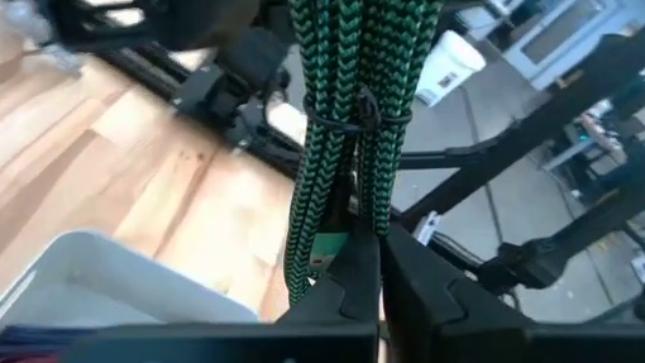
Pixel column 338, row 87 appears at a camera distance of 0.087 meters.
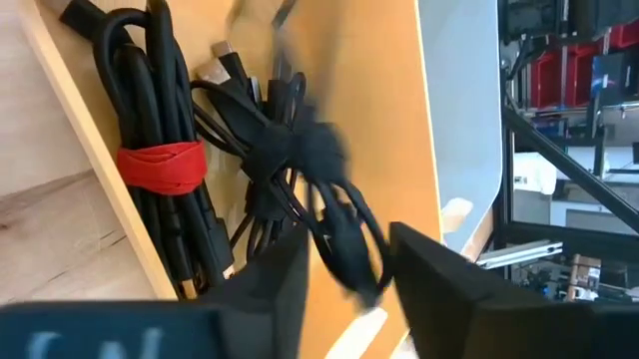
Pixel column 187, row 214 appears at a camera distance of 0.124 meters.
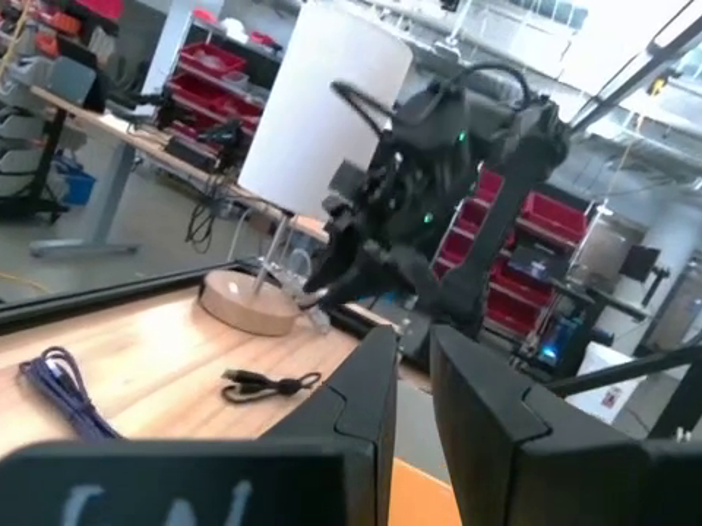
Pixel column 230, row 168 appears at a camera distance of 2.455 meters.
